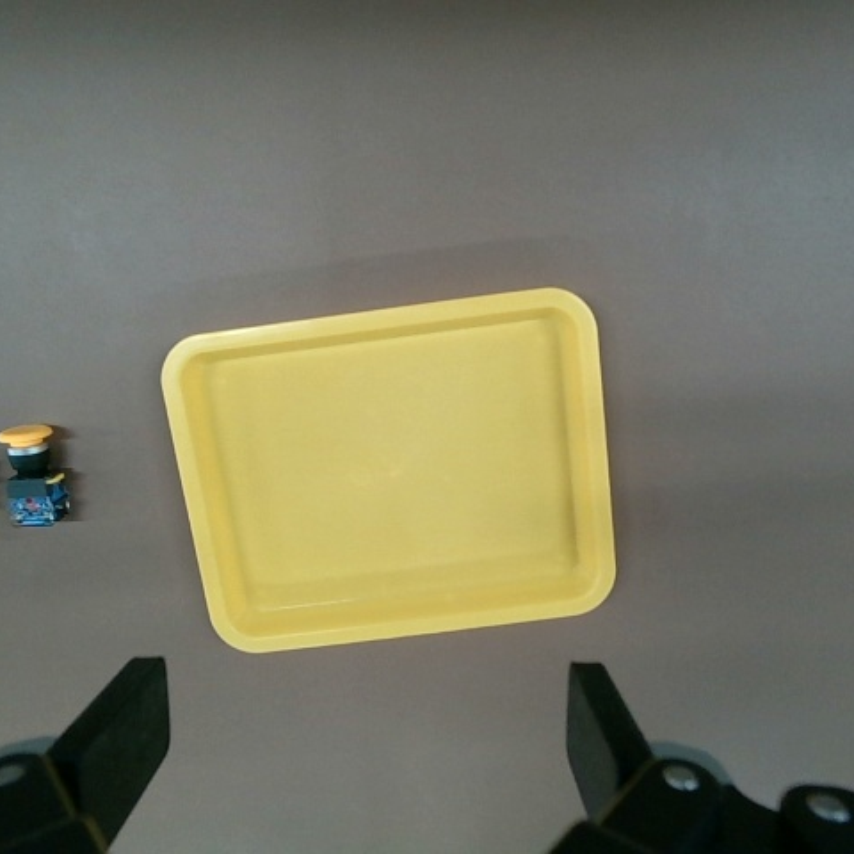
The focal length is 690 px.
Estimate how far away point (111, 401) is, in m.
0.558
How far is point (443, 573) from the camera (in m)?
0.583
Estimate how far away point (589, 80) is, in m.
0.507
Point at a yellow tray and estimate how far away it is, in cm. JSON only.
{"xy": [394, 467], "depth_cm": 56.4}
